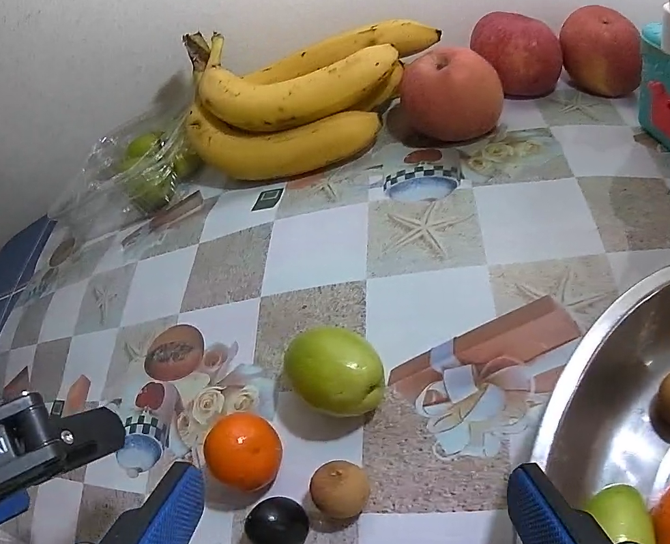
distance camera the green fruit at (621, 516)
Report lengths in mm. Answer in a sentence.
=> The distance from the camera to the green fruit at (621, 516) is 99 millimetres.
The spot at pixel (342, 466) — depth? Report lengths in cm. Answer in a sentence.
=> The spot at pixel (342, 466) sits 15.8 centimetres from the camera.
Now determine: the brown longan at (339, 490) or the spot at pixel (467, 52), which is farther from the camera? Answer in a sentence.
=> Between the brown longan at (339, 490) and the spot at pixel (467, 52), the object deeper in the scene is the spot at pixel (467, 52).
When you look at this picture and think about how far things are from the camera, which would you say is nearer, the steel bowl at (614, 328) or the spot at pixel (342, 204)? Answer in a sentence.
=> Of the two, the steel bowl at (614, 328) and the spot at pixel (342, 204), the one nearest the camera is the steel bowl at (614, 328).
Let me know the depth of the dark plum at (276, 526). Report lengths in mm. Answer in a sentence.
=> From the viewpoint of this photo, the dark plum at (276, 526) is 147 millimetres away.
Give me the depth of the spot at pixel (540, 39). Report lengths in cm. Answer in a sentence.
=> The range from the camera to the spot at pixel (540, 39) is 25.7 centimetres.
